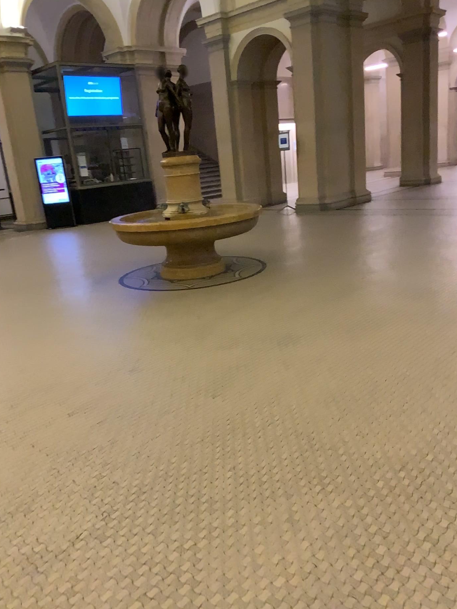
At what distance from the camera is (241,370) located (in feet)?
12.1

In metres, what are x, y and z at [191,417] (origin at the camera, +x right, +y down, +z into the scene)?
(-0.22, 0.66, 3.07)

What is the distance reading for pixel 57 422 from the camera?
3171 millimetres

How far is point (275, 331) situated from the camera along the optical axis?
4.42 m

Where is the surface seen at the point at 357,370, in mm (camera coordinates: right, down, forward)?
(856, 440, 3500)

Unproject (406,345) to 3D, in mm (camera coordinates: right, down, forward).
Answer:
(1296, 301, 3828)

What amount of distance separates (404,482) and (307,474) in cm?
42

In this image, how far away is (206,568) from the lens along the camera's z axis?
1933 millimetres

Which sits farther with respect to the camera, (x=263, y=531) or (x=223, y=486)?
(x=223, y=486)

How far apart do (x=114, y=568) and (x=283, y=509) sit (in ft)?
2.32

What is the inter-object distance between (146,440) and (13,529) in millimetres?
806

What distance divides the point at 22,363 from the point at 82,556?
248 centimetres

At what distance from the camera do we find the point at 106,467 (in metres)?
2.65

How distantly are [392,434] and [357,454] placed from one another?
0.86 feet

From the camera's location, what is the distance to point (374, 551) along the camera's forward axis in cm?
194

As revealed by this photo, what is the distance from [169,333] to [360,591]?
10.0ft

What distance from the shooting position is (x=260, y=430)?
286 centimetres

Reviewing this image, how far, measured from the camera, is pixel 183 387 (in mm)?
3488

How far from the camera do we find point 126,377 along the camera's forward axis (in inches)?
147
